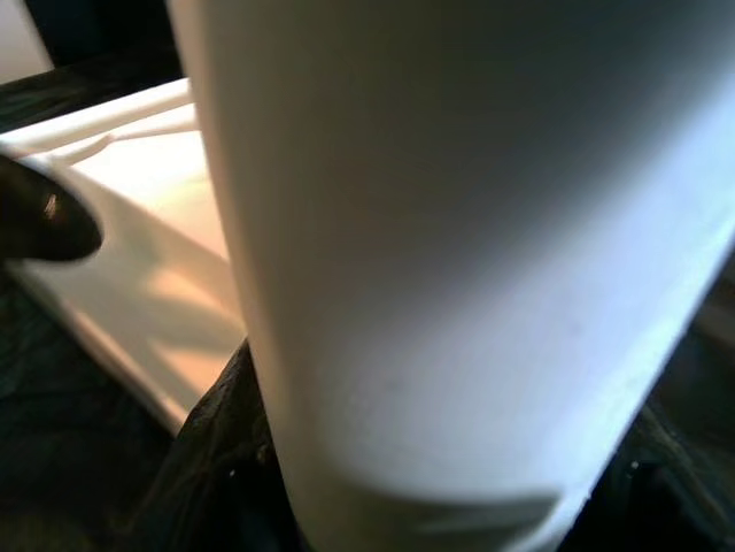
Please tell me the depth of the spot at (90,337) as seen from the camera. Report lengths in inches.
7.6
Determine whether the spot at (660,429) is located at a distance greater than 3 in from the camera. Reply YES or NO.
NO
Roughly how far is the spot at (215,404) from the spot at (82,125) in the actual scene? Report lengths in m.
0.317
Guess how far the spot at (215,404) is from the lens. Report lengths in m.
0.064
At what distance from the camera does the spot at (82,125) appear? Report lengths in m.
0.307
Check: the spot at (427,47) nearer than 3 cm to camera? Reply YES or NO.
NO
